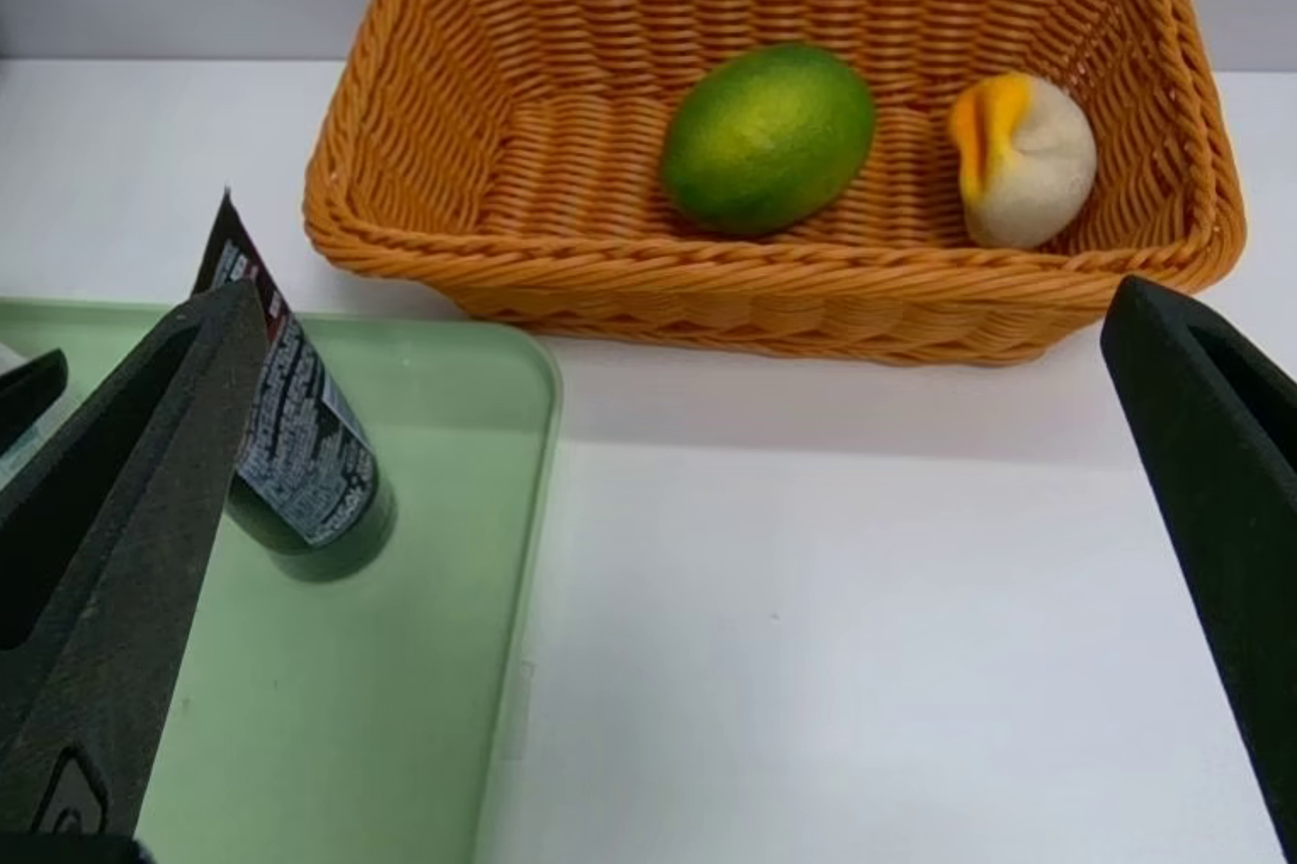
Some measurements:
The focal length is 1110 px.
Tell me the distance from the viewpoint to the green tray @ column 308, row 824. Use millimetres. ~334 millimetres
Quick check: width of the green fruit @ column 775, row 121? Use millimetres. ~82 millimetres
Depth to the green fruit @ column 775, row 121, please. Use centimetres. ~39 centimetres
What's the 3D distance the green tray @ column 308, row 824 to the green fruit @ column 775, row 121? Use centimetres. ~28 centimetres
